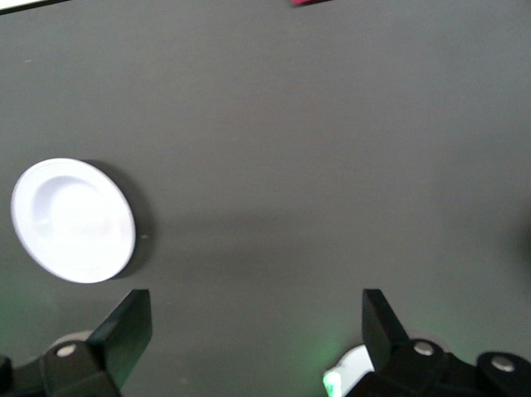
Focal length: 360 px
- true width of the plate at (72, 219) (cm): 22.4
- depth of the plate at (72, 219) (cm): 61.8
